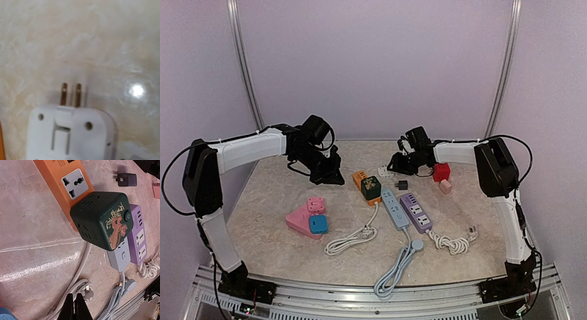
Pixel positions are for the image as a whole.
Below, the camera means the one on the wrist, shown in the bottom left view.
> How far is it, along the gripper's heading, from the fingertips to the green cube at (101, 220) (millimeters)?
66 mm
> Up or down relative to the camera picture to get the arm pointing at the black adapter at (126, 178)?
up
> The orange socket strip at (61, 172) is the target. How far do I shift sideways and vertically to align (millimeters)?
left 15 mm; up 82 mm
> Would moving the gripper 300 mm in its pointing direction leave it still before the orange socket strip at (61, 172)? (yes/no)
no
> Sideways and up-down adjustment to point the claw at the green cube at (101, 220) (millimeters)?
right 28 mm; up 36 mm
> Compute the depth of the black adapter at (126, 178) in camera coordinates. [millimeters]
243 mm
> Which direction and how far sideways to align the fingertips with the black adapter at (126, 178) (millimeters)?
right 106 mm
